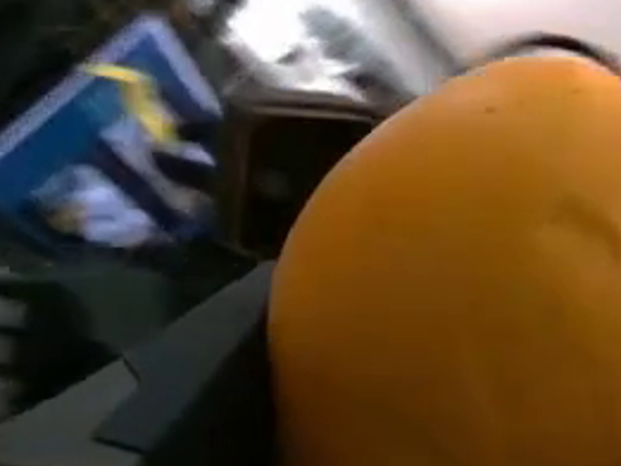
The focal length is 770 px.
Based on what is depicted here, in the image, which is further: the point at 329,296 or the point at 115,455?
the point at 329,296

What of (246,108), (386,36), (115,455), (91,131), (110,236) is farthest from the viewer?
(386,36)

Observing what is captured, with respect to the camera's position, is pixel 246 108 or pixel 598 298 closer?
pixel 598 298

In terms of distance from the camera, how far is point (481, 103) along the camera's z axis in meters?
0.08

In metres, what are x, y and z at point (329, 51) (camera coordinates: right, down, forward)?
(0.120, -1.071, 4.472)

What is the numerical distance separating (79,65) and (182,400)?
119.2cm

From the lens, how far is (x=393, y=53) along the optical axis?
409.9 centimetres

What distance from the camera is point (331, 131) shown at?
0.760 feet

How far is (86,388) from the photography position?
0.07 meters

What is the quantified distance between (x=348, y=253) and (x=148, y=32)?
1197 mm

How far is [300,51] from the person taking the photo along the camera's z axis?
4.64 m

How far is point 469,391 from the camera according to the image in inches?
3.08

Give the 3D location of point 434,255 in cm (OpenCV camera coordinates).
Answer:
(1.3, 0.2, 7.7)

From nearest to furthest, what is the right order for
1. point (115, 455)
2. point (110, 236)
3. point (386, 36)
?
point (115, 455)
point (110, 236)
point (386, 36)

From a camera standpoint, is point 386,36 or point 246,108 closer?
point 246,108

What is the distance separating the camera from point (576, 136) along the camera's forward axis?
0.08 m

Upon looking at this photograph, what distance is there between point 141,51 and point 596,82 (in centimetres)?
120.5

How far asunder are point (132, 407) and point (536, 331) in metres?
0.04

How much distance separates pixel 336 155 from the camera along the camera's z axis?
9.16 inches

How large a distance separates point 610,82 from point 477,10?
3.78 metres

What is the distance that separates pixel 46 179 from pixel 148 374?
4.153 ft

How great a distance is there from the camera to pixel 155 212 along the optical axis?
1.51 m

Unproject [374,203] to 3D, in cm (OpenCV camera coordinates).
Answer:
(0.7, -0.3, 8.0)
